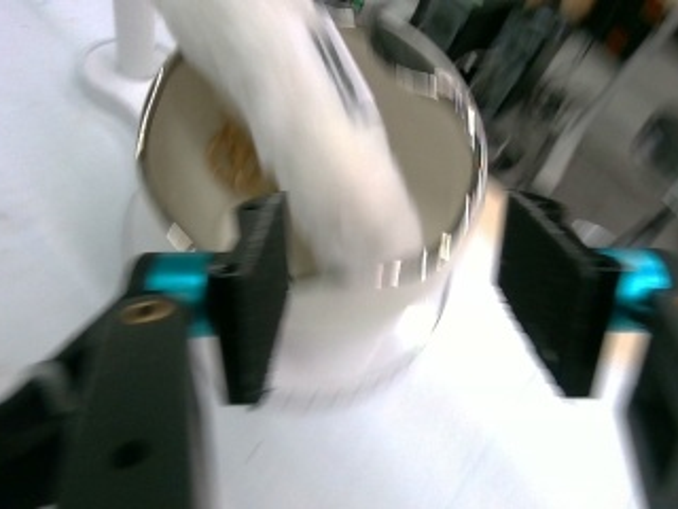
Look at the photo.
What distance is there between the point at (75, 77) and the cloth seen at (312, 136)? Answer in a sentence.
Between the point at (75, 77) and the cloth seen at (312, 136), the distance is 0.205 metres.

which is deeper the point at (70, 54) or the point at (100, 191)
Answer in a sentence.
Comparing the point at (100, 191) and the point at (70, 54), the more distant object is the point at (70, 54).

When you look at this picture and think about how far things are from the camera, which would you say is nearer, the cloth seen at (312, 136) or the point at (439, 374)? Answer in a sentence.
The nearer to the camera, of the cloth seen at (312, 136) and the point at (439, 374), is the cloth seen at (312, 136).

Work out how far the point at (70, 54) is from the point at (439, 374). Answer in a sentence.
The straight-line distance between the point at (70, 54) and the point at (439, 374) is 0.278 metres.

